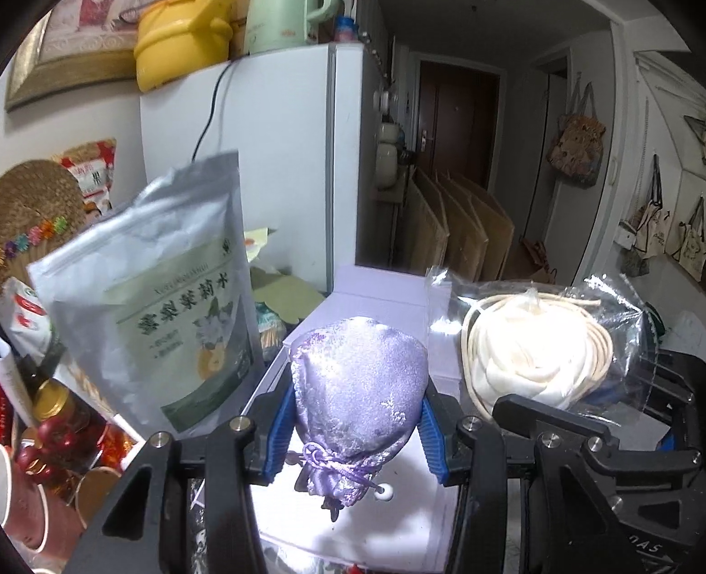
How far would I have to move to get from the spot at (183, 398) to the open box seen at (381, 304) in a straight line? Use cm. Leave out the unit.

37.1

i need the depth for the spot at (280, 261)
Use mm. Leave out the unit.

551

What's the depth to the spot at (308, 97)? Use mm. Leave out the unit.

374

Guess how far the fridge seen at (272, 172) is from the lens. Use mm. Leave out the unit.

454

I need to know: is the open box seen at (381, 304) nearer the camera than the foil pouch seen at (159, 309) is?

Nope

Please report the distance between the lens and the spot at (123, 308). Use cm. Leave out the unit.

14.6

